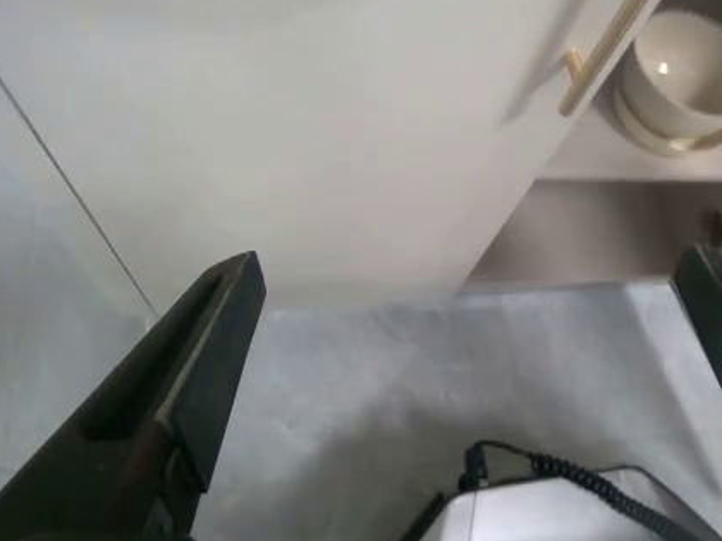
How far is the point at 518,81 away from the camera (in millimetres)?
395

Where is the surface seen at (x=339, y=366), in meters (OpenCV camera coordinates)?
(-0.030, 0.147, 0.862)

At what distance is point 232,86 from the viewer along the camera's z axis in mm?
385

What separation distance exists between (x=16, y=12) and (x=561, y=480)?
1.974ft

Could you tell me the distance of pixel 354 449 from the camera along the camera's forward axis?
2.677 ft

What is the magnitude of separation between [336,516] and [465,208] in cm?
47.9

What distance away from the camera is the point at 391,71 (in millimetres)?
379

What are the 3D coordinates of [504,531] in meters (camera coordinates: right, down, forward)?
(0.151, 0.276, 0.566)

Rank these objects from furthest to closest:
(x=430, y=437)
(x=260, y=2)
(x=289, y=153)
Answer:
(x=430, y=437), (x=289, y=153), (x=260, y=2)

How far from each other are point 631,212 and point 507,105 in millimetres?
608

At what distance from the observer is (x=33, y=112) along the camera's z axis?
0.398 meters

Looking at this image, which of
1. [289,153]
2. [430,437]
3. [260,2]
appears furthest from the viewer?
[430,437]

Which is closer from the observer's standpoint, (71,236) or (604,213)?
(71,236)

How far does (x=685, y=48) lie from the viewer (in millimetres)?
596

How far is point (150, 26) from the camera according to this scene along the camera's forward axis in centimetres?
33.9

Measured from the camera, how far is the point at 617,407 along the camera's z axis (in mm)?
895

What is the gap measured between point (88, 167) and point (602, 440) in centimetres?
81.1

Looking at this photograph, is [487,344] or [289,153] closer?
[289,153]

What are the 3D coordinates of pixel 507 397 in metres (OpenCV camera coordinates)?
(0.238, 0.206, 0.879)

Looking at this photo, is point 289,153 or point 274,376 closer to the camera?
point 289,153

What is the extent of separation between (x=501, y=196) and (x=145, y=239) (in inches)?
13.61

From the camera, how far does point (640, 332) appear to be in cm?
96.0

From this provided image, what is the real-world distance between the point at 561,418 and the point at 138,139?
0.740 m
